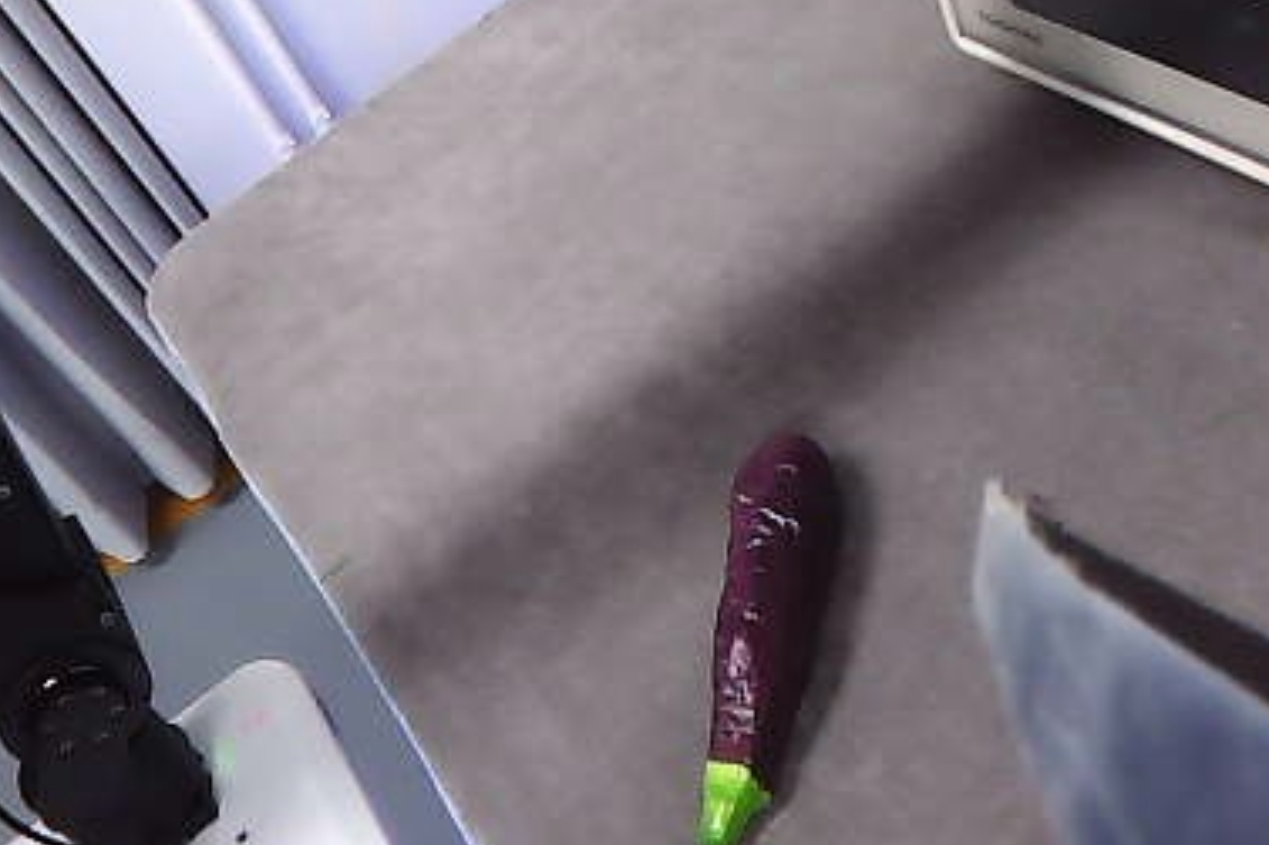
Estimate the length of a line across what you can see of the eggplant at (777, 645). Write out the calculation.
Actual size ≈ 4.1 cm
Edge pixels: (715, 638), (819, 651)
Apparent size = √((819 - 715)² + (651 - 638)²) = 105 px
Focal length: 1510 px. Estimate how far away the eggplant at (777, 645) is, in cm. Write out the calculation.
Depth = focal length · actual size / apparent size = 1510 · 4.1 / 105 = 59.0 cm
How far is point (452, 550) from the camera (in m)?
0.71
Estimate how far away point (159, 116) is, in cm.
160.4
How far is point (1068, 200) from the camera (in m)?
0.69
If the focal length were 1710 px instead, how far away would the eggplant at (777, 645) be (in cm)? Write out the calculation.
Depth = focal length · actual size / apparent size = 1710 · 4.1 / 105 = 66.8 cm
